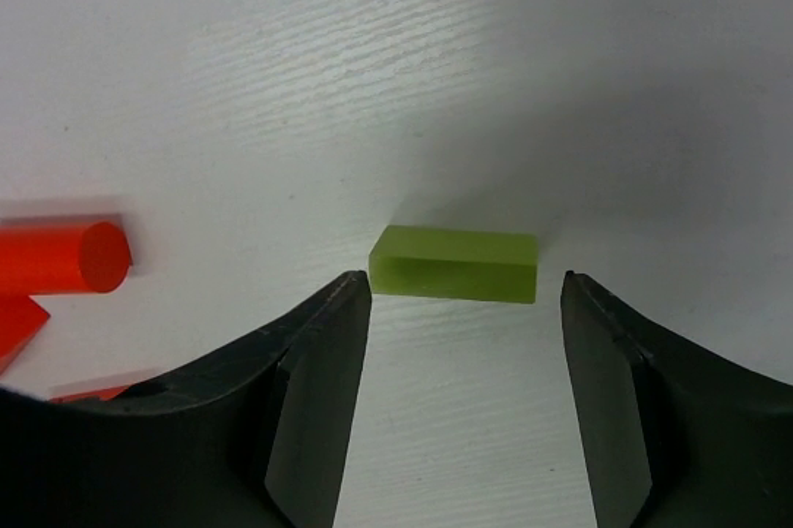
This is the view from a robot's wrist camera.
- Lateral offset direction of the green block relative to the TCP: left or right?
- left
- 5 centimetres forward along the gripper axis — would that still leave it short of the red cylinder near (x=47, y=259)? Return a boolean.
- false
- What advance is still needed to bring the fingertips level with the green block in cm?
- 1.7 centimetres
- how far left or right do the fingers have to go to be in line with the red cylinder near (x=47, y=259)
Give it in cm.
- 13.3 centimetres to the left
